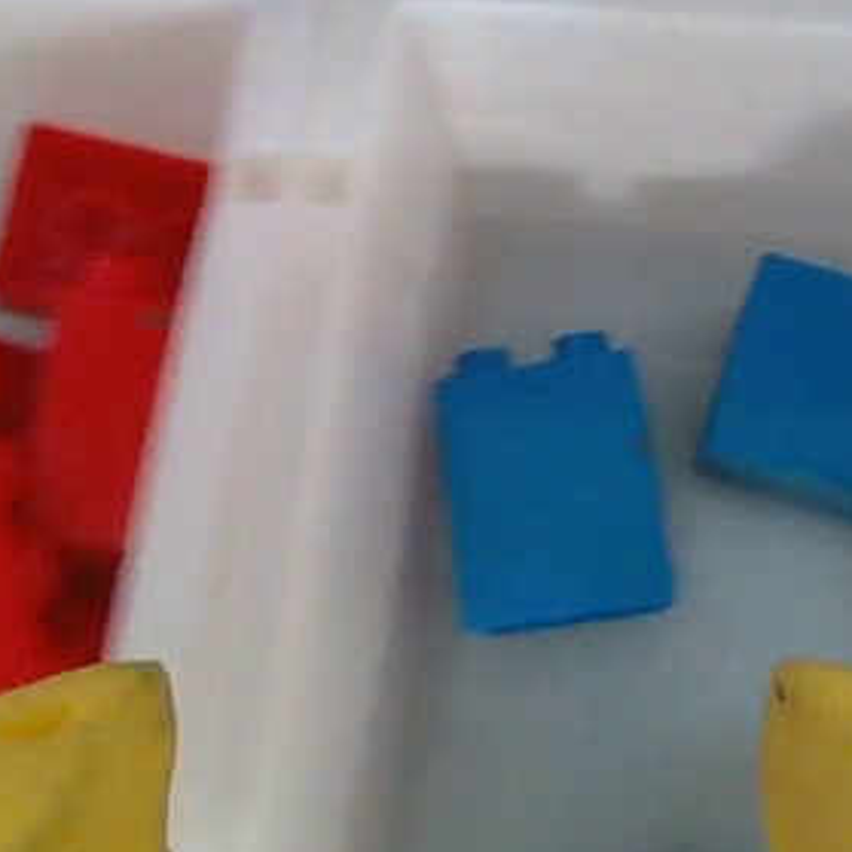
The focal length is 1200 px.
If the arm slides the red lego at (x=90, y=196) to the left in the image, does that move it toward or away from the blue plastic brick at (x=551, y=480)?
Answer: away from
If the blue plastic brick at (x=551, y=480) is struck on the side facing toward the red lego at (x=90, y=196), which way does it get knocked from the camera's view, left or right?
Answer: right
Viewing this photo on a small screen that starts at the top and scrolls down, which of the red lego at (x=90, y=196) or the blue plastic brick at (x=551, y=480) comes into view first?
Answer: the red lego
